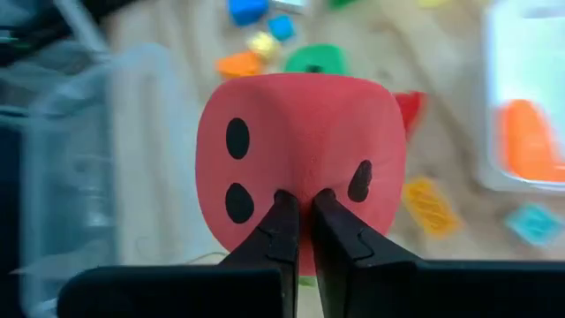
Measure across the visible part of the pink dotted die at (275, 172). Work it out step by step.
Real size ≈ 10.4 cm
Edges: (196, 169), (403, 178)
Apparent size = √((403 − 196)² + (178 − 169)²) = 207 px
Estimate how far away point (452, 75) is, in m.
0.368
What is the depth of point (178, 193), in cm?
42.9
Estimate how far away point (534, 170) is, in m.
0.281
